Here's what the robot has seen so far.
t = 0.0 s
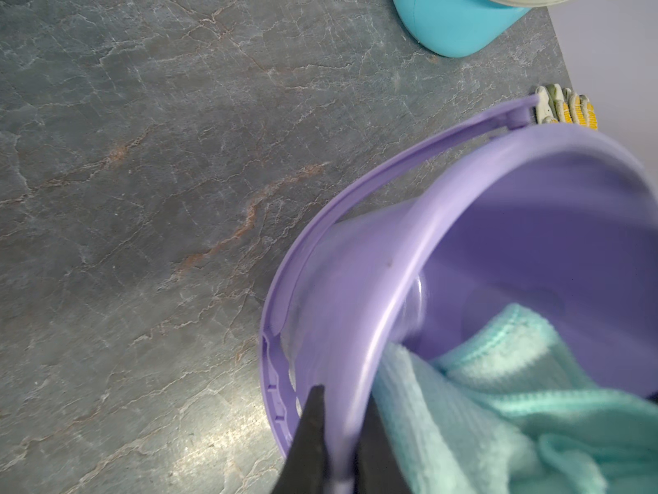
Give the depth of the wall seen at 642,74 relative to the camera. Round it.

43 cm

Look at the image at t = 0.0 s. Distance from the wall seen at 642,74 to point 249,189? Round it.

63 cm

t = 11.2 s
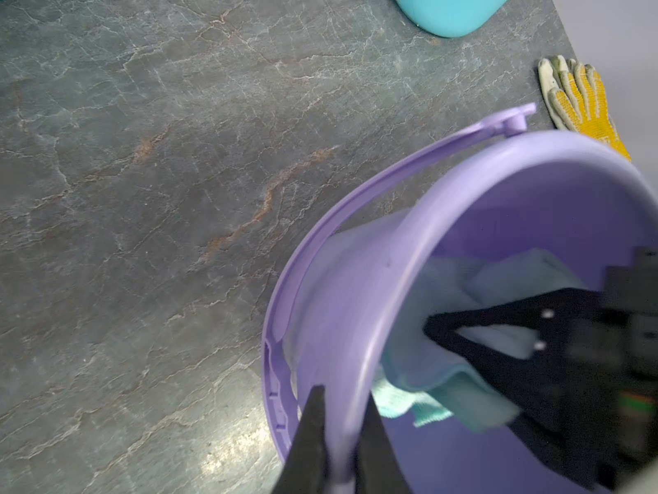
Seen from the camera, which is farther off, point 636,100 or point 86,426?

Point 636,100

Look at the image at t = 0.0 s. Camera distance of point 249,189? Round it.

26 cm

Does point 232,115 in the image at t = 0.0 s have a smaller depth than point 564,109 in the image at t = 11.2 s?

Yes

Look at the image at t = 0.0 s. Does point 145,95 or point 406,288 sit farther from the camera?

Point 145,95

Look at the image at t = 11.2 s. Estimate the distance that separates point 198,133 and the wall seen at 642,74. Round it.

67 cm

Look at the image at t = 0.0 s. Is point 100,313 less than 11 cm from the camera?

No

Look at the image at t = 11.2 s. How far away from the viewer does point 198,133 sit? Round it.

26 cm

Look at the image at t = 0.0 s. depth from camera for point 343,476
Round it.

6 cm

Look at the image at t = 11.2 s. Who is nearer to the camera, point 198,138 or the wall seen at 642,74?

Point 198,138

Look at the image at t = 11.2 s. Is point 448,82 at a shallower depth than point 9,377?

No

